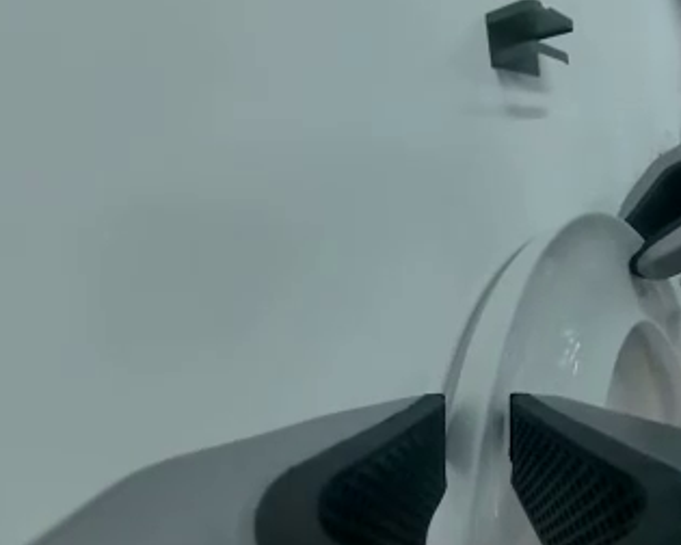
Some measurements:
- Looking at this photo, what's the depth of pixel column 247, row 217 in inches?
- 13.5 inches
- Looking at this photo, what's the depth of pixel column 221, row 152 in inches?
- 12.6 inches
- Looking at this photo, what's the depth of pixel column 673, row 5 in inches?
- 45.5 inches
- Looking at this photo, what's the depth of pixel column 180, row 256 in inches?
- 12.7 inches
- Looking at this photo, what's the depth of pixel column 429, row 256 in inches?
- 18.0 inches
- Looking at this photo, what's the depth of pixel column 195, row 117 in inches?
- 11.9 inches
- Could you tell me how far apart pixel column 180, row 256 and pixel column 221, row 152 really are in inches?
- 4.1 inches
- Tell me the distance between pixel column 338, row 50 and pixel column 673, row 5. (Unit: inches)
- 127.0 inches
